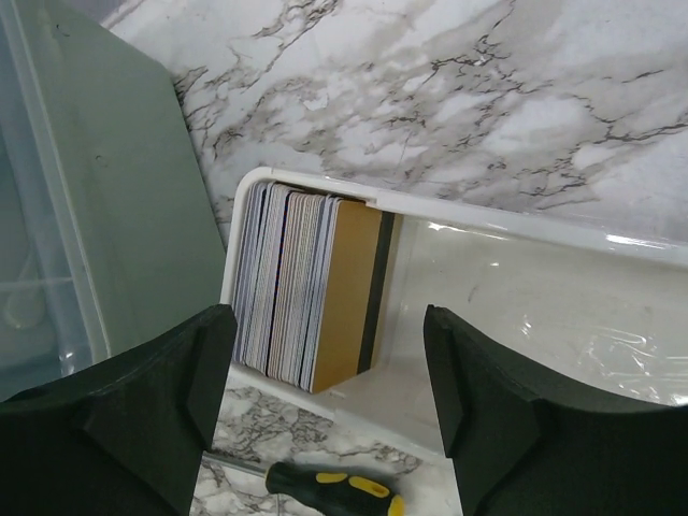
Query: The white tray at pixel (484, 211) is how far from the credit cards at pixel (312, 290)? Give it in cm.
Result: 7.8 centimetres
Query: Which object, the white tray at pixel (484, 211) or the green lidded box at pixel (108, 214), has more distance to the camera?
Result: The green lidded box
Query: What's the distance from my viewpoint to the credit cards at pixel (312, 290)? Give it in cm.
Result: 18.2 centimetres
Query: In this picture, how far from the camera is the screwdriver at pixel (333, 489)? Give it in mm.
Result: 227 millimetres
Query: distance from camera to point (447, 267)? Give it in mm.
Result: 206 millimetres
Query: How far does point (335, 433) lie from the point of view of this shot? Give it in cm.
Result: 24.5 centimetres
